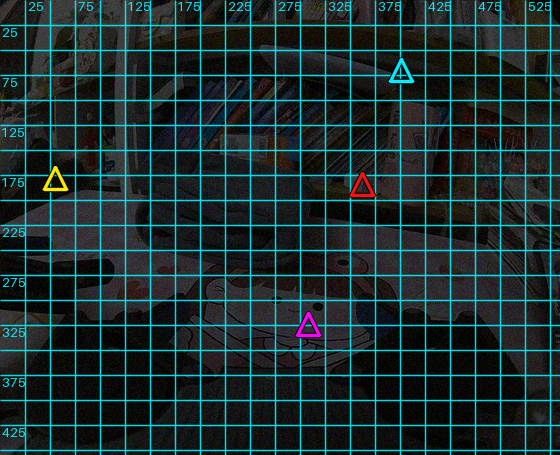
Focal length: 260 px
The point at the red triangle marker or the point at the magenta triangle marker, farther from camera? point at the red triangle marker
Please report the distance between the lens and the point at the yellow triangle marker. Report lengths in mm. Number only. 481
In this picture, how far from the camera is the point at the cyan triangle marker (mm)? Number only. 410
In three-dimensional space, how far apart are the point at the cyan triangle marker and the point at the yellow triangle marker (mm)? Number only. 835
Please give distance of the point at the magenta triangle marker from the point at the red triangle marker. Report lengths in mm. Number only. 273
